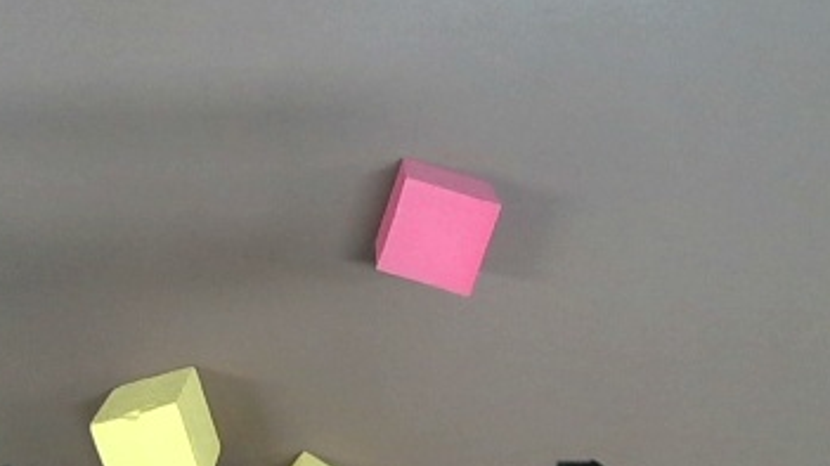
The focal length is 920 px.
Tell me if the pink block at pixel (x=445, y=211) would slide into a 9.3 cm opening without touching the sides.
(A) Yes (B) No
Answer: (A) Yes
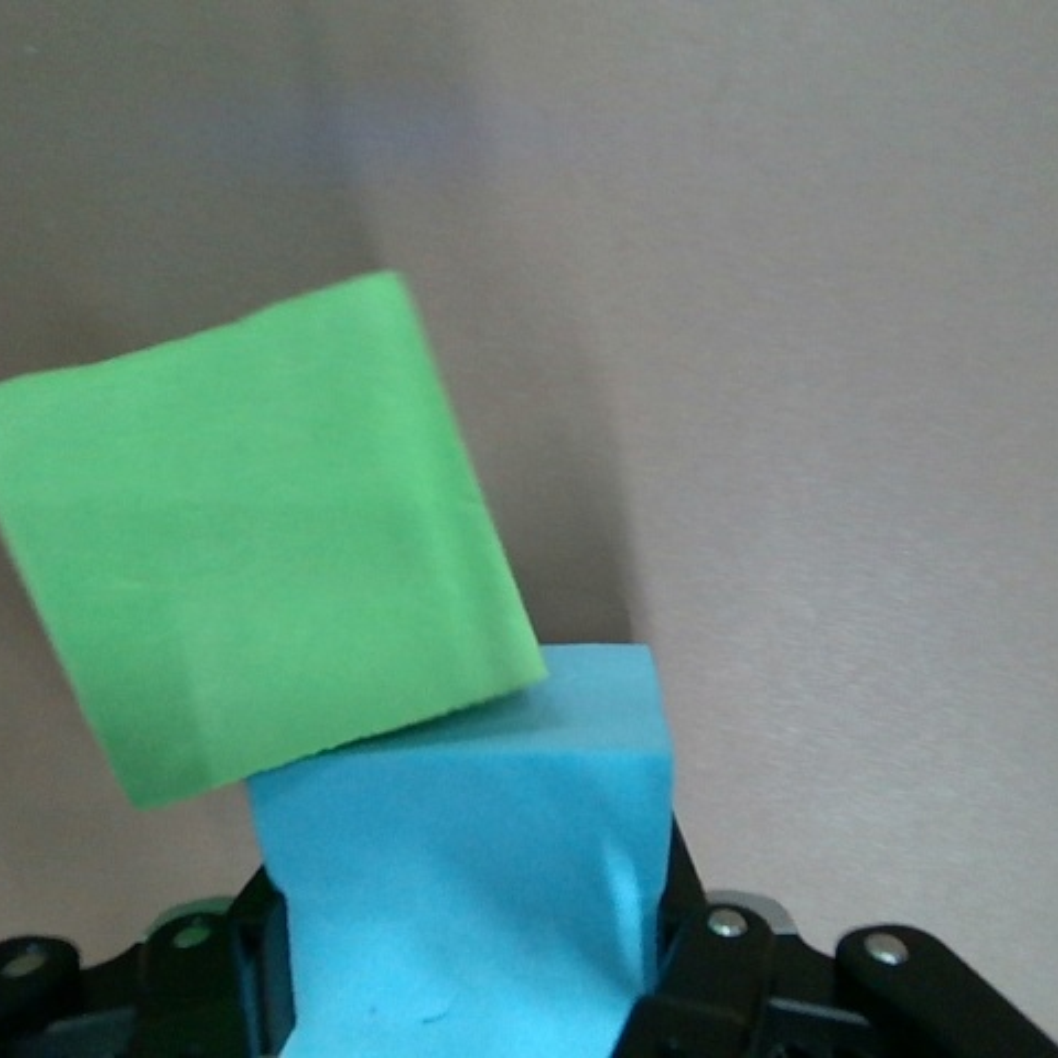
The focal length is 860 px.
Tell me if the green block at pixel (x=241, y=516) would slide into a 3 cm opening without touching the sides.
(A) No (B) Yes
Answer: (A) No
